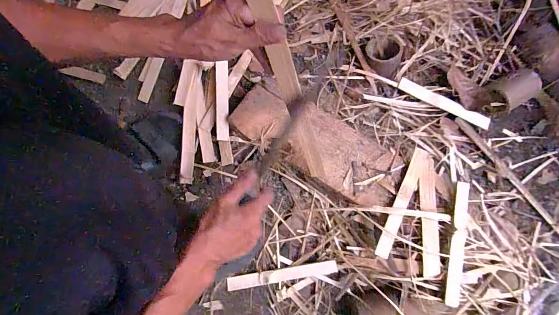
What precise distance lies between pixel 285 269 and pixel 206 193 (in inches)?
8.41

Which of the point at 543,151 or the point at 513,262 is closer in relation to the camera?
the point at 513,262

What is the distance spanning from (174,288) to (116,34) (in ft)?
0.917

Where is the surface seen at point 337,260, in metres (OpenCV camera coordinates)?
(0.107, 0.191, 0.578)

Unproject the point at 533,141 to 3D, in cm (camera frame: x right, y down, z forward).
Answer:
(52.4, -3.3, 64.1)

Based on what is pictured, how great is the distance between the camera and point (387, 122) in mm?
650

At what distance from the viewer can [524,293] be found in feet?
1.765

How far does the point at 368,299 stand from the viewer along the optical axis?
53.9cm

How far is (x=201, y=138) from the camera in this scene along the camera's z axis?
2.040 ft

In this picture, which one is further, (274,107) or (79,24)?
(274,107)

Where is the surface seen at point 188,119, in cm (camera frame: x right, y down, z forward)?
(-18.1, -7.5, 61.7)

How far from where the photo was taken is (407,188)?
0.552 m

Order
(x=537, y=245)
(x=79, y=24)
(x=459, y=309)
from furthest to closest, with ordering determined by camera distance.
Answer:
(x=537, y=245) > (x=459, y=309) > (x=79, y=24)

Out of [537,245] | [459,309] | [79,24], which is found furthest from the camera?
[537,245]

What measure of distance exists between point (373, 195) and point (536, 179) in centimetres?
36.2

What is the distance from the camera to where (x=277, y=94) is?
23.82 inches

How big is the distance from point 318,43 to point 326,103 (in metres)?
0.133

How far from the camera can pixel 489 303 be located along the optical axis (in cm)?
51.9

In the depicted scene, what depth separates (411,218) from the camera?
54.8 centimetres

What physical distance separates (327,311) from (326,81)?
1.464 ft

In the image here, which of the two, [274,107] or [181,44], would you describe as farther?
[274,107]

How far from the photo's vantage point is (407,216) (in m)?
0.550

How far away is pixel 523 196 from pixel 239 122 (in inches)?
22.67
